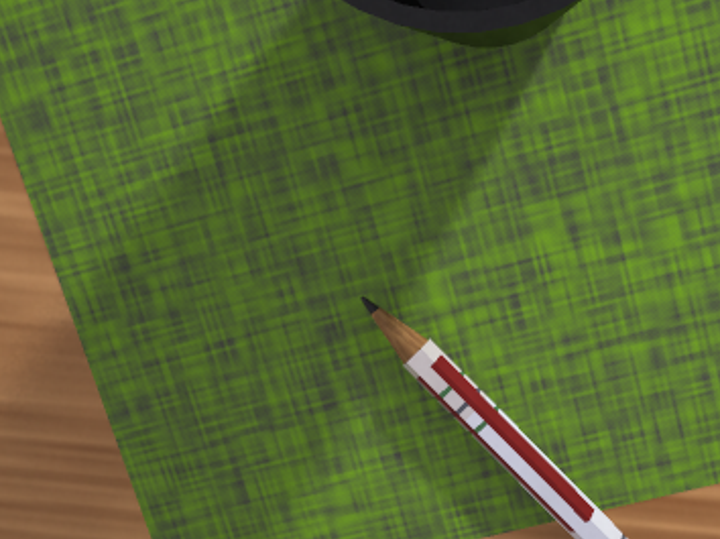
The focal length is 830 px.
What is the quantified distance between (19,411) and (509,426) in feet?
0.46

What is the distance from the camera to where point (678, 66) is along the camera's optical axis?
20.3 centimetres

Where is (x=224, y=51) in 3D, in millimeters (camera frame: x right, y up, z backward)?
(-34, 55, -225)

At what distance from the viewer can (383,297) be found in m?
0.22

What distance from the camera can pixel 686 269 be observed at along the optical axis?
0.680 feet

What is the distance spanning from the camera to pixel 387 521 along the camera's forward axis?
23.0 centimetres

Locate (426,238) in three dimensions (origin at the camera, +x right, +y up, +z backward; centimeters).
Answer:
(1.8, 0.8, -22.0)

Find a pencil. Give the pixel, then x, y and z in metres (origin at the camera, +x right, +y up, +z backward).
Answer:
(566, 503), at (0.054, -0.061, -0.210)

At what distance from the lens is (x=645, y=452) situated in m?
0.21

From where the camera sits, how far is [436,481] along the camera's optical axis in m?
0.23

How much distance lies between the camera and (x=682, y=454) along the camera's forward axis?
0.21 meters

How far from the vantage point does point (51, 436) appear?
0.25 m
